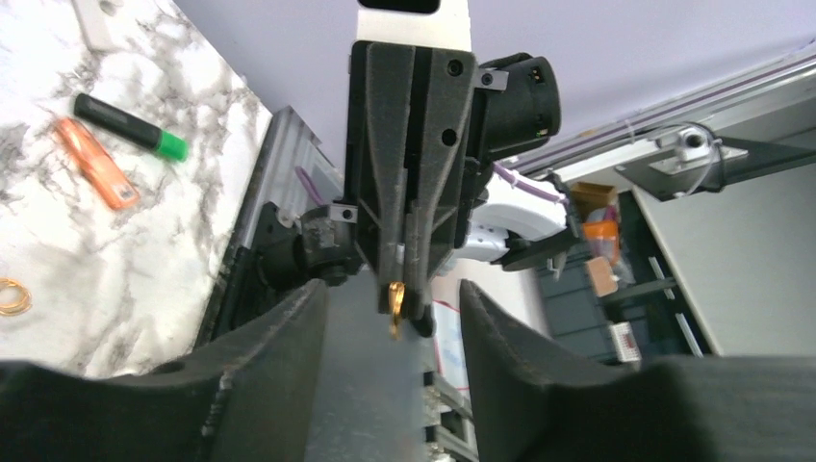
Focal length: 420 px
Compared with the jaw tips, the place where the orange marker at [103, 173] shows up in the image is higher.
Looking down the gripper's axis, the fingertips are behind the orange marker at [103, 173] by 19.7 cm.
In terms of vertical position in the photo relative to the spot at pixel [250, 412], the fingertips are further up.
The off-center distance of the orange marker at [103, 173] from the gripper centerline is 26.4 cm to the left.
